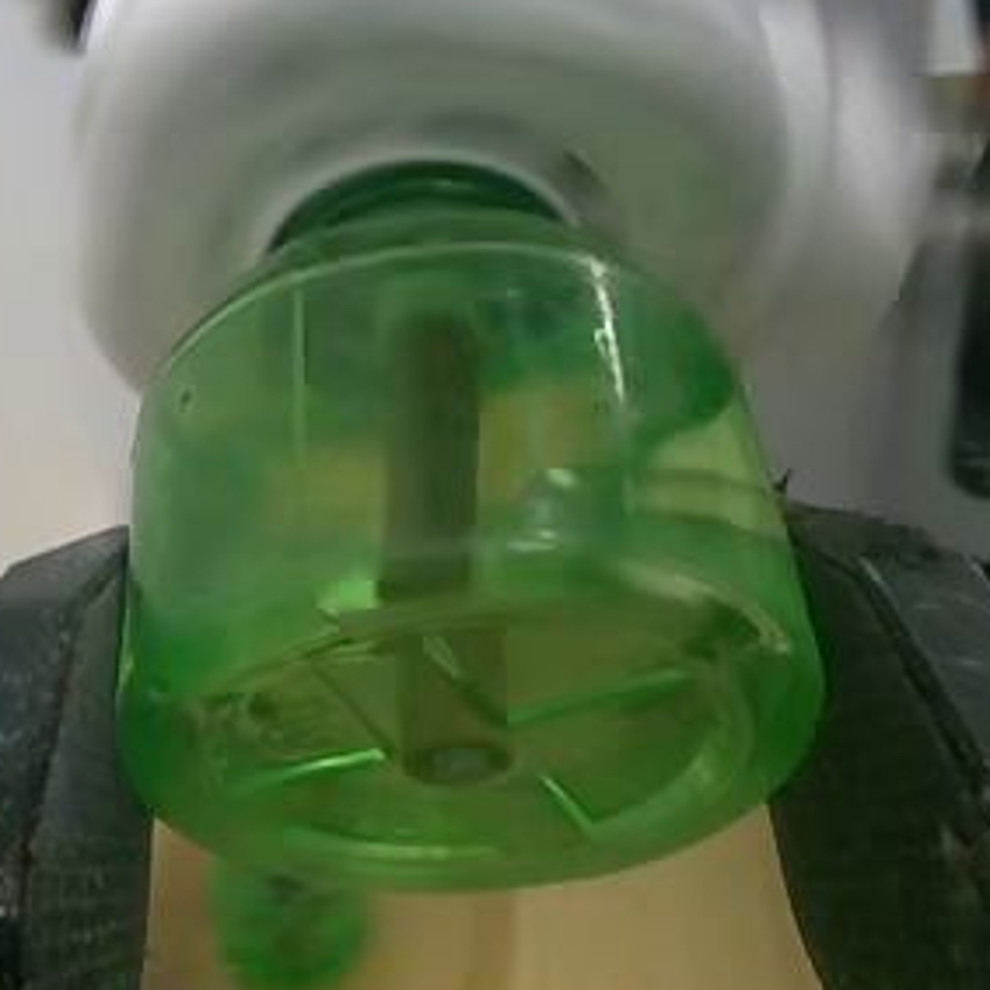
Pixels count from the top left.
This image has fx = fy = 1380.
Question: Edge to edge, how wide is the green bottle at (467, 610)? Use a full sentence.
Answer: The width of the green bottle at (467, 610) is 3.7 centimeters.

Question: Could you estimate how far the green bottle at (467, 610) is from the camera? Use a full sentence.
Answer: From the viewpoint of this photo, the green bottle at (467, 610) is 7.1 centimeters away.

